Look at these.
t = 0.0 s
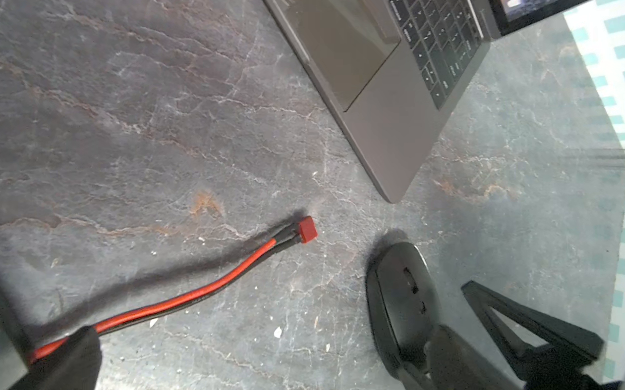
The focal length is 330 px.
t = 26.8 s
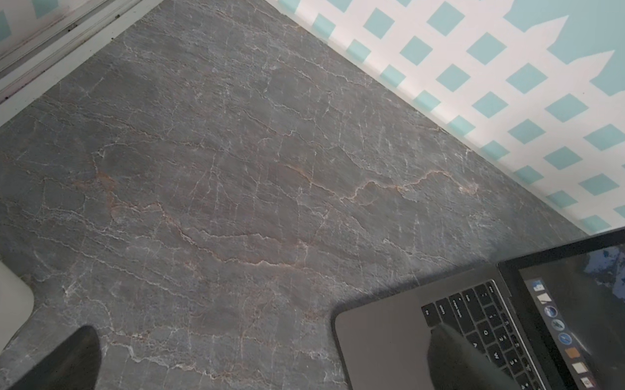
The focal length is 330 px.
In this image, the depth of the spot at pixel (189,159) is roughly 29 cm.
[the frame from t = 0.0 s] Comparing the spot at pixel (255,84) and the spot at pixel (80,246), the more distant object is the spot at pixel (255,84).
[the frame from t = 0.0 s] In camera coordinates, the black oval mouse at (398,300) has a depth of 26 cm.
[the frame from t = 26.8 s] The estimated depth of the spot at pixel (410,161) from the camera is 42 cm.
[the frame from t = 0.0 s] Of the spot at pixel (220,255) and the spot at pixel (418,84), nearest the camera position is the spot at pixel (220,255).
